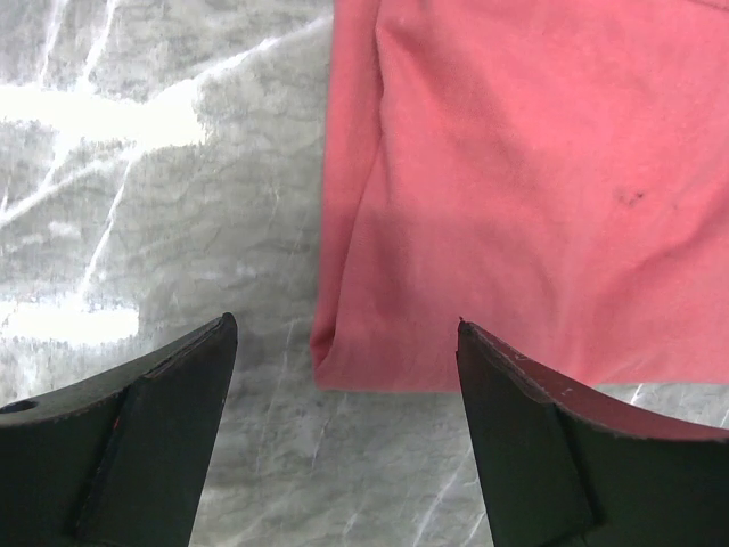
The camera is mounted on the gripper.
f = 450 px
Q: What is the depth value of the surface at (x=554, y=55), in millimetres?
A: 181 millimetres
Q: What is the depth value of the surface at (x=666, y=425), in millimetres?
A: 65 millimetres
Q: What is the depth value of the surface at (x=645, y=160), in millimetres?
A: 201 millimetres
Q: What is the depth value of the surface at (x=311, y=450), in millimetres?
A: 185 millimetres
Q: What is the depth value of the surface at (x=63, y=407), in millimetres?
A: 75 millimetres
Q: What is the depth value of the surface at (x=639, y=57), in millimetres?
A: 191 millimetres
